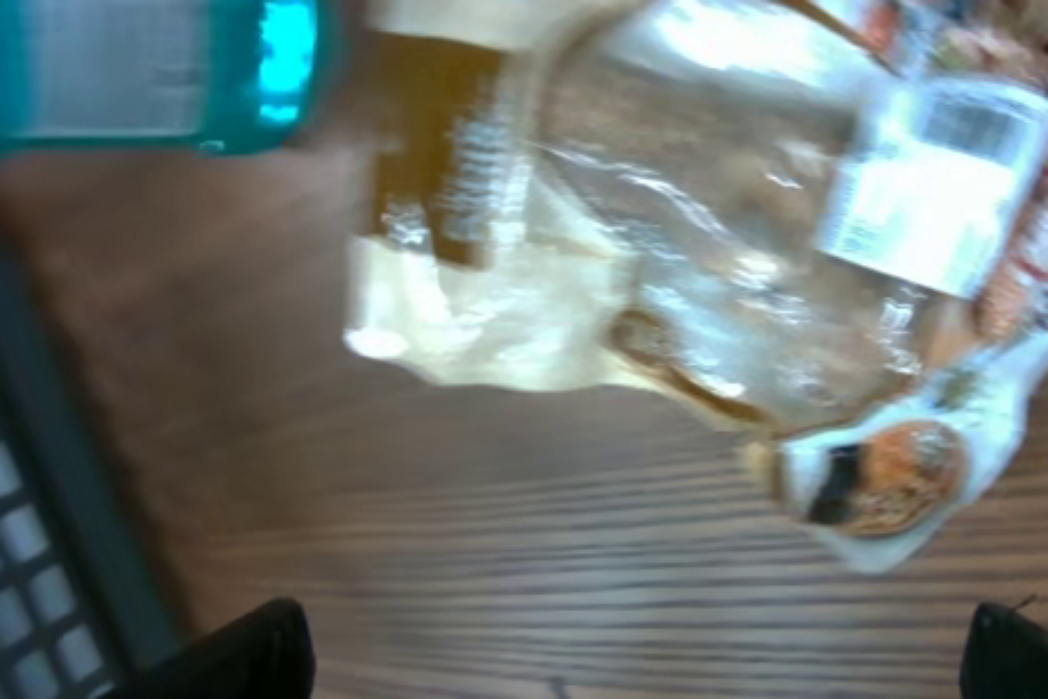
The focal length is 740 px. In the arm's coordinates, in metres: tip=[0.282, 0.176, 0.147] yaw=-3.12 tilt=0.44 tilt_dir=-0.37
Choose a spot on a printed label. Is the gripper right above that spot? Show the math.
Printed label: pixel (953, 137)
Where the gripper would land: (822, 381)
Offset right in the image ≈ 0.028 m
Offset up in the image ≈ 0.065 m
Image right, in the arm's axes = (cos(yaw), sin(yaw)) = (cos(-3.12), sin(-3.12)) = (-1.000, -0.022)
Image up, in the arm's axes = (-sin(yaw), cos(yaw)) = (0.022, -1.000)
Move = offset right × image right + offset up × image up = 0.028 × (-1.000, -0.022) + 0.065 × (0.022, -1.000) = (-0.027, -0.066) m
Goal = tip + move = (0.282, 0.176) + (-0.027, -0.066) = (0.255, 0.110) m
Distance to move = √((-0.027)² + (-0.066)²) = 0.071 m
Lined up (within 0.02 m)? 0.071 ≥ 0.02, so no
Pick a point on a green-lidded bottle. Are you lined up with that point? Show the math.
Green-lidded bottle: pixel (82, 51)
Where the gripper would land: (822, 381)
Offset right in the image ≈ -0.221 m
Offset up in the image ≈ 0.094 m
Image right, in the arm's axes = (cos(yaw), sin(yaw)) = (cos(-3.12), sin(-3.12)) = (-1.000, -0.022)
Image up, in the arm's axes = (-sin(yaw), cos(yaw)) = (0.022, -1.000)
Move = offset right × image right + offset up × image up = -0.221 × (-1.000, -0.022) + 0.094 × (0.022, -1.000) = (0.223, -0.089) m
Goal = tip + move = (0.282, 0.176) + (0.223, -0.089) = (0.505, 0.087) m
Distance to move = √(0.223² + (-0.089)²) = 0.240 m
Lined up (within 0.02 m)? 0.240 ≥ 0.02, so no
